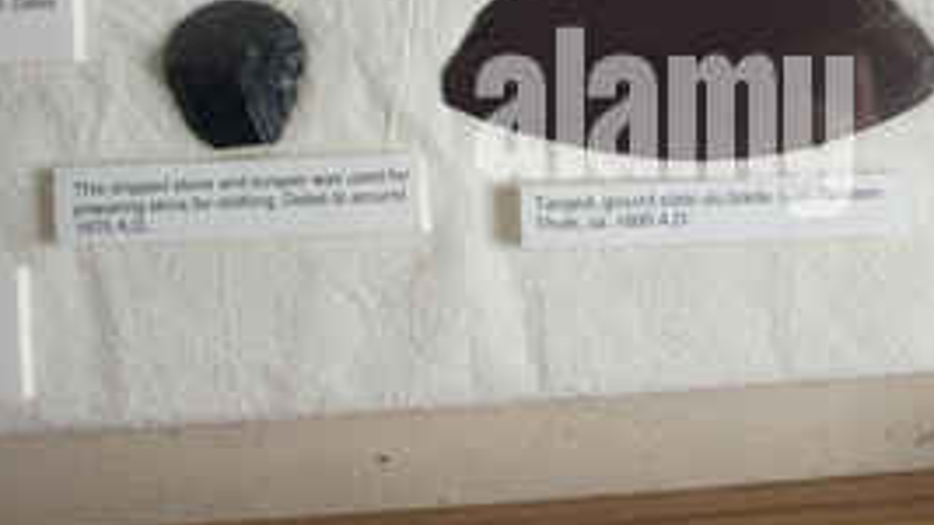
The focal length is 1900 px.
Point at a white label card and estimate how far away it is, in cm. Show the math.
Position in the image: (718, 211)
Edges: (522, 218), (914, 208)
Size in pixels = √((914 − 522)² + (218 − 208)²) = 392 px
True size ≈ 8.0 cm
Distance from the camera = focal length × true size / size in pixels = 1900 × 8.0 / 392 = 38.8 cm
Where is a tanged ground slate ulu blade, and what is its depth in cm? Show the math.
Position in the image: (690, 29)
Edges: (473, 26), (925, 36)
Size in pixels = √((925 − 473)² + (36 − 26)²) = 452 px
True size ≈ 9.2 cm
Distance from the camera = focal length × true size / size in pixels = 1900 × 9.2 / 452 = 38.7 cm
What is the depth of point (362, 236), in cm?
38.7
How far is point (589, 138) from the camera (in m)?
0.386
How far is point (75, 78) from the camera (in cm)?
38.6
